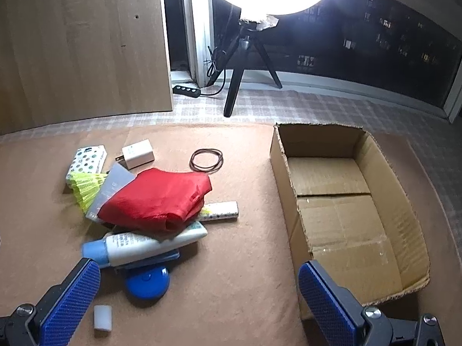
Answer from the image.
**Question:** Lit by the same flash from equal distance, which of the blue disc or the red pouch would block more of the light?
**Answer:** the red pouch

**Question:** Pulled directly away from the camera, would the blue disc lead the way ahead of the white charger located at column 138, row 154?
**Answer:** no

**Question:** First claim: the white charger is not nearer the camera than the blue disc. Second claim: the blue disc is not nearer the camera than the white charger. Which is mistaken, the second claim or the first claim?
**Answer:** the second claim

**Question:** Would someone be mistaken to describe the red pouch as smaller than the blue disc?
**Answer:** yes

**Question:** Relative to the blue disc, is steering to the left a move toward or away from it?
**Answer:** toward

